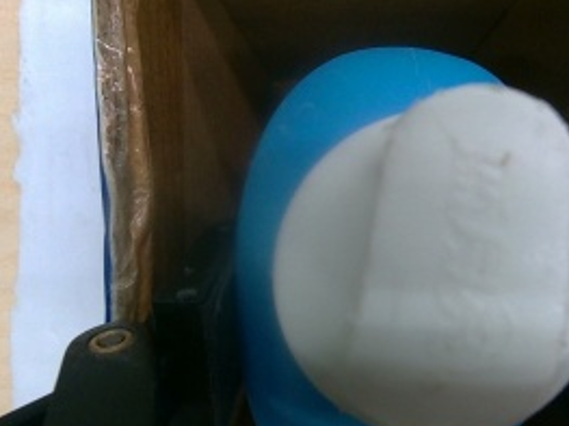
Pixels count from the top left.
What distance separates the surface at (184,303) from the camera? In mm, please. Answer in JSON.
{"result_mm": 68}
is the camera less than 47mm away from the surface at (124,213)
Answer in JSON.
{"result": false}
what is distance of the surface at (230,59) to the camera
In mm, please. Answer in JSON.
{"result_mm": 129}
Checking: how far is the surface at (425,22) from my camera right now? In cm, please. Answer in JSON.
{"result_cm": 15}
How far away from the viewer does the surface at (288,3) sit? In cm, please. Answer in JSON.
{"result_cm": 12}
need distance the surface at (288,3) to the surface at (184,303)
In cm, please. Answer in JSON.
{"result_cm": 9}
